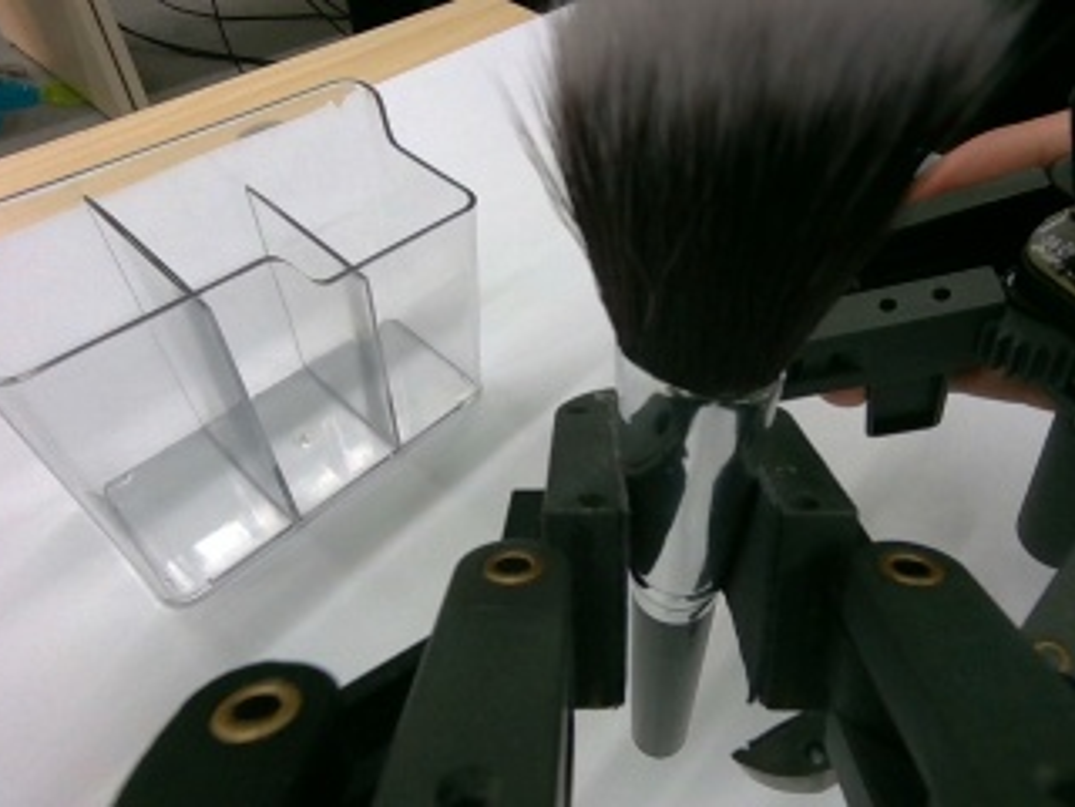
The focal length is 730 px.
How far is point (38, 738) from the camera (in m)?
0.193
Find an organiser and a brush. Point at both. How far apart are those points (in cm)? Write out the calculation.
Organiser: at (199, 311), depth ≈ 16.5 cm
Brush: at (747, 116), depth ≈ 5.4 cm
Gap in the image plane ≈ 10.3 cm
Depth gap = 16.5 - 5.4 = 11.1 cm
Distance = √(gap in the image plane² + depth gap²) = √(10.3² + 11.1²) = 15.1 cm
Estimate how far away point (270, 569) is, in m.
0.230
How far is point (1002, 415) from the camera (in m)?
0.303
